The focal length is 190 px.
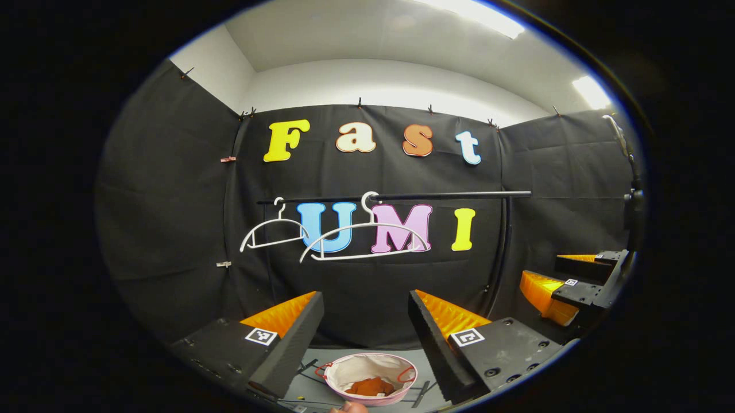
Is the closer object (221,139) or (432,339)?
(432,339)

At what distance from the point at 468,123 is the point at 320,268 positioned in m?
1.57

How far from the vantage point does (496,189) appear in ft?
3.63

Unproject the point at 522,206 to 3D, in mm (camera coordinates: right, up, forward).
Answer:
(1105, 27, 947)

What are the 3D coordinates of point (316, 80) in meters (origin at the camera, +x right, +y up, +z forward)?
(-0.493, 1.431, 1.315)

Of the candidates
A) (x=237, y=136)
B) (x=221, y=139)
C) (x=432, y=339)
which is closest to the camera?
(x=432, y=339)

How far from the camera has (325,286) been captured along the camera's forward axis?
3.345 ft

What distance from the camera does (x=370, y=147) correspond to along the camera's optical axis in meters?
1.09

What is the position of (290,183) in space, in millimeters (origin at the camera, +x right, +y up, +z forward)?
(-466, 179, 1044)

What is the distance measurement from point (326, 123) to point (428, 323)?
128.1 cm

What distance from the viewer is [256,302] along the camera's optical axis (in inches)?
36.87

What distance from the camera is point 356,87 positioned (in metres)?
1.26

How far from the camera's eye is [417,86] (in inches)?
50.84

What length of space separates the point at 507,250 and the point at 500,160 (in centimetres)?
117.5

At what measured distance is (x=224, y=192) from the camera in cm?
93.0

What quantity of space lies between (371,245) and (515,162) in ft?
4.11

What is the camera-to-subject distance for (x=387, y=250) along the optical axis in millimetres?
1037

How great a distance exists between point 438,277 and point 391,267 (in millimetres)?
340

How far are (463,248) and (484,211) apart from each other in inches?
12.81

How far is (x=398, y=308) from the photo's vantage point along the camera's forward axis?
40.31 inches

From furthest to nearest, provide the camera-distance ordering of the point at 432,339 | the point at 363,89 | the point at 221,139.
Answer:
the point at 363,89 > the point at 221,139 > the point at 432,339

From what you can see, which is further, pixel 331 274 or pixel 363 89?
pixel 363 89
